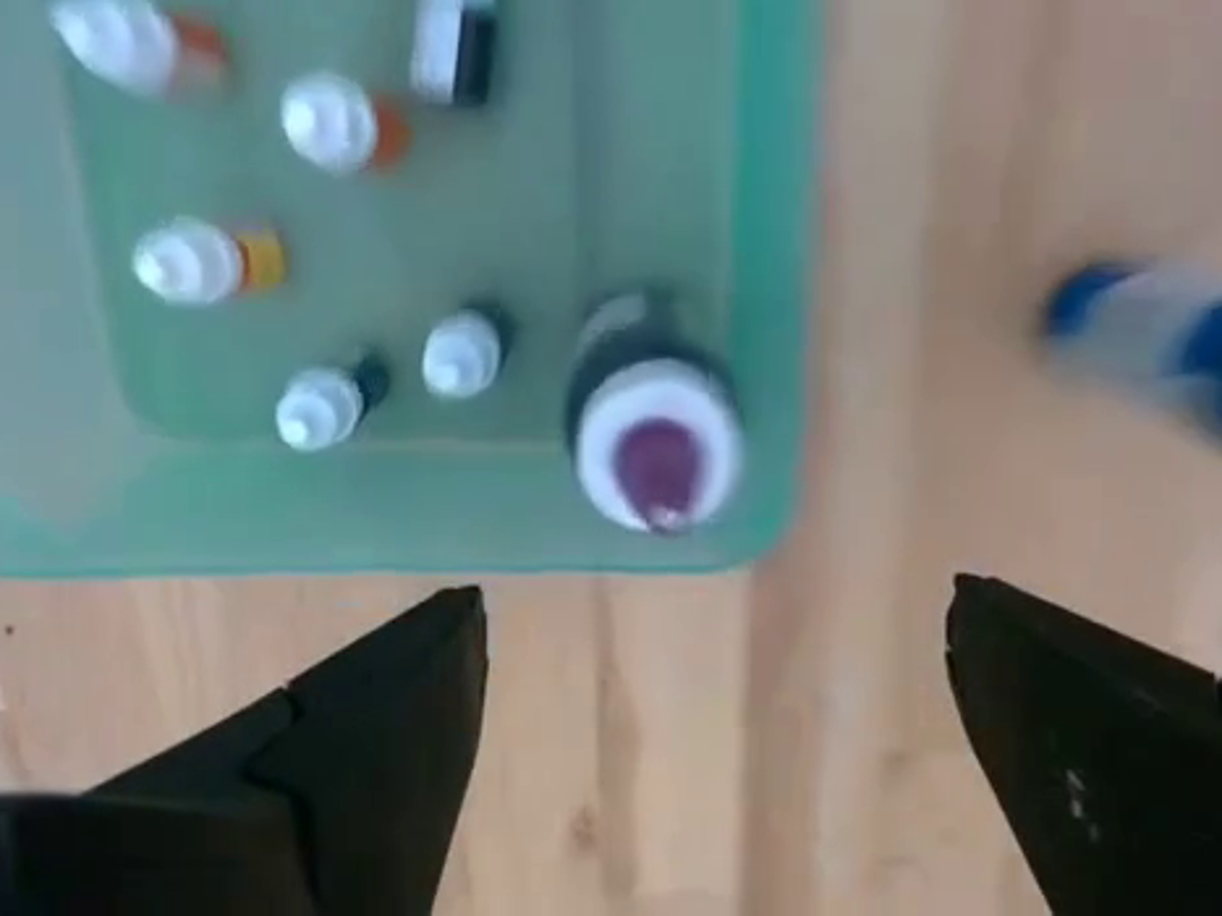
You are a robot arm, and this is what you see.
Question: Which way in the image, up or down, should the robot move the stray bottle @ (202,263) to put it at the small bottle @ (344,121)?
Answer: Up

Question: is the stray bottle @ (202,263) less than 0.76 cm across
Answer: No

